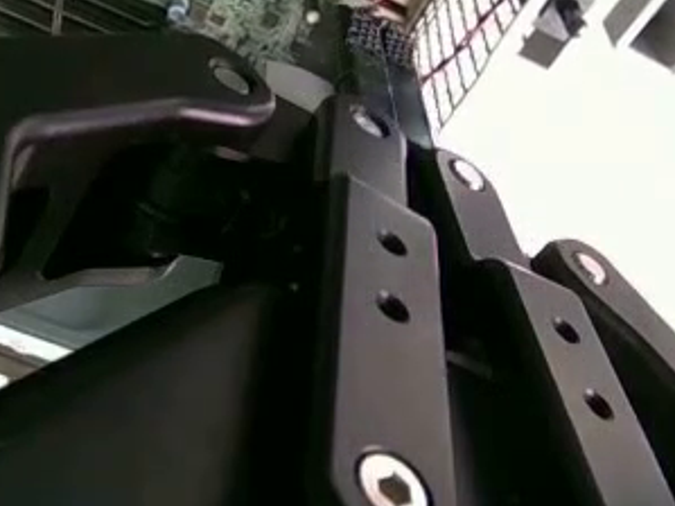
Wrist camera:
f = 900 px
From the viewpoint of this shot, is the point at (427, 486) under 100 mm away? Write 1 for yes and 0 for no. 1
Give an estimate of the distance between the point at (427, 486) and the point at (425, 222). Roughly is fine. Close to 43 mm.
Figure out whether the point at (132, 114) or the point at (633, 190) is nearer the camera. The point at (132, 114) is nearer.
What's the difference between how far the point at (565, 202) is and how far the point at (425, 222) is from the camera? Roughly is fine. 322 mm behind.
what depth is the point at (366, 177) at
Roughly is fine. 115 mm or so.
